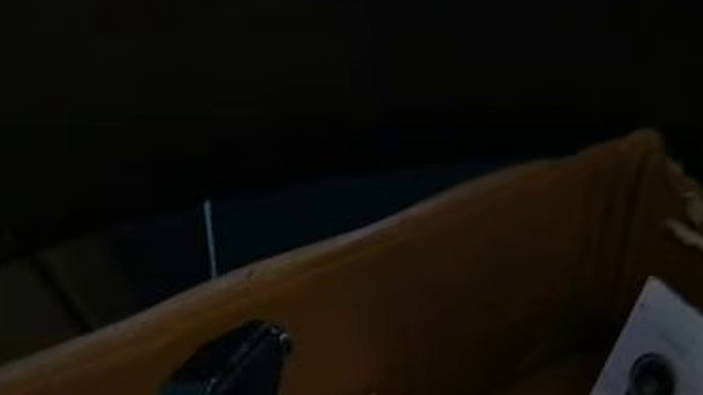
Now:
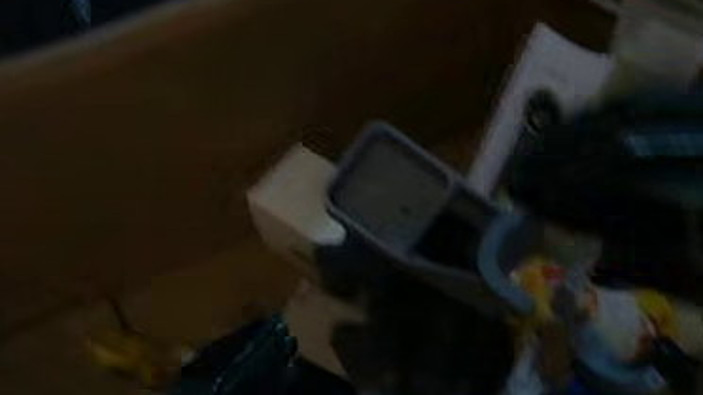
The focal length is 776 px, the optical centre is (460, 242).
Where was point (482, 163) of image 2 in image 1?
out of view
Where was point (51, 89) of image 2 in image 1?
[90, 381]
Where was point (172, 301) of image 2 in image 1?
out of view
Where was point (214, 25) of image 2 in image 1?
[273, 298]
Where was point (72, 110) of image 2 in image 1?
out of view
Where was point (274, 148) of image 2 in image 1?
out of view
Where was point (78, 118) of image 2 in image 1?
out of view
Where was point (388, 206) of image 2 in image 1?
out of view
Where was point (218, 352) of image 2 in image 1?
on the gripper
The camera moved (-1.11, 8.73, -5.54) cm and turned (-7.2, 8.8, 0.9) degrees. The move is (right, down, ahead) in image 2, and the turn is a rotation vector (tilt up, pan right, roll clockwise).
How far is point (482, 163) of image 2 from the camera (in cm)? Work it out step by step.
Same point in image 1: out of view, so can't triangulate
Depth ≈ 44.6 cm
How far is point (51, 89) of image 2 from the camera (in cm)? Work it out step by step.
Same point in image 1: (90, 381)
Lens distortion: small
With the camera's turn undone = (90, 381) rotated by (7.2, -8.8, -0.9) degrees = (-60, 297)
Disparity in y = 297 - 89 = 208 px
Pixels from centre = 297 - 242 = 55 px
Depth = (focal length * move down - pixels from centre * move ahead) / disparity = (776 * 8.73 - 55 * (-5.54)) / 208 = (6774.48 - (-304.7)) / 208 = 7079.18 / 208 = 34.0 cm
